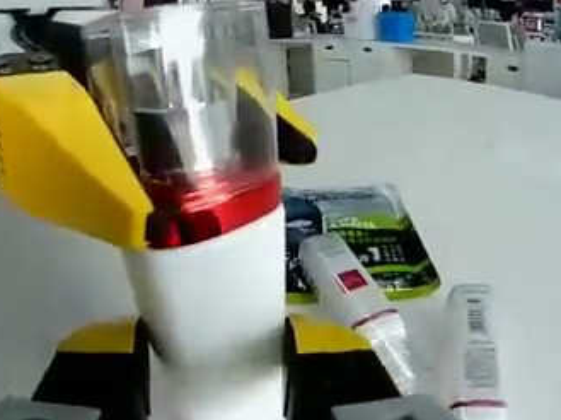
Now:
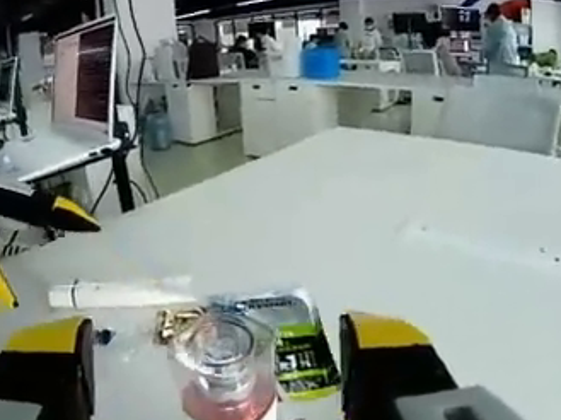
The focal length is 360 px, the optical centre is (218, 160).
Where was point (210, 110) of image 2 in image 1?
[283, 73]
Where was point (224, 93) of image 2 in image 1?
[296, 56]
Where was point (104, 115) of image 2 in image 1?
hidden
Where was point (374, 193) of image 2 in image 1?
[455, 120]
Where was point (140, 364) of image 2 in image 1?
hidden
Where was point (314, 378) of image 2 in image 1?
[403, 274]
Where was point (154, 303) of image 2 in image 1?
hidden
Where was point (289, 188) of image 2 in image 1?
[364, 111]
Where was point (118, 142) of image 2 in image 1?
hidden
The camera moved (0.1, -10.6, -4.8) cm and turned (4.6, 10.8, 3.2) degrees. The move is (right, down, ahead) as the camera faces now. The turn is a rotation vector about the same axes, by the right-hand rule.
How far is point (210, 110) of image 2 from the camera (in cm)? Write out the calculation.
In image 1: (283, 73)
Lens distortion: small
Without the rotation = (283, 73) rotated by (-4.6, -10.8, -3.2) degrees = (210, 103)
Parallax in y = 103 - 110 = -7 px, too small to triangulate
Depth ~ 395.2 cm
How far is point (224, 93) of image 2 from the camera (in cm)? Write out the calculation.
In image 1: (296, 56)
Lens distortion: small
Without the rotation = (296, 56) rotated by (-4.6, -10.8, -3.2) degrees = (221, 86)
Parallax in y = 86 - 93 = -7 px, too small to triangulate
Depth ~ 403.7 cm
